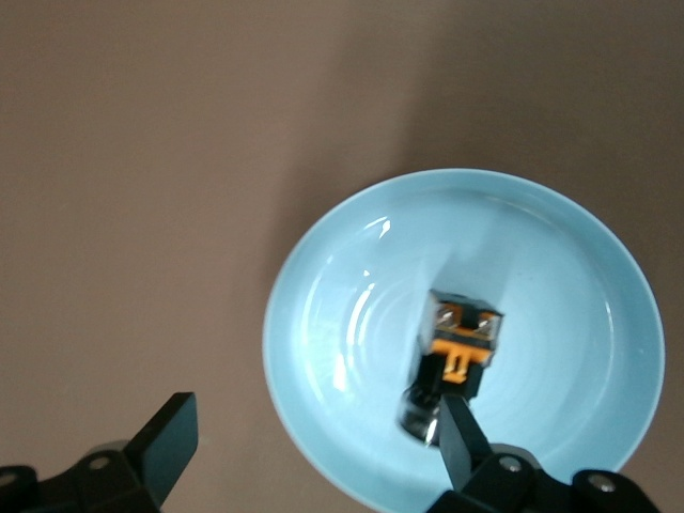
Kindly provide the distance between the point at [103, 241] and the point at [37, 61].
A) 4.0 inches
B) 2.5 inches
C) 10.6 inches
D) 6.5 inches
A)
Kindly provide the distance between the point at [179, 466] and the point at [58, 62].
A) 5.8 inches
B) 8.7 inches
B)
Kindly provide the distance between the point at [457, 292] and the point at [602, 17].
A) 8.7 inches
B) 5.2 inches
B)
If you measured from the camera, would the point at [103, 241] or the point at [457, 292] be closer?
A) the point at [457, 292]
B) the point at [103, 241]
A)
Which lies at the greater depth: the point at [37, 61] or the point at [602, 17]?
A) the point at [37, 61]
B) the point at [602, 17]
A)
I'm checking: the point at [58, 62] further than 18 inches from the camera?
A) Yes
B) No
B)
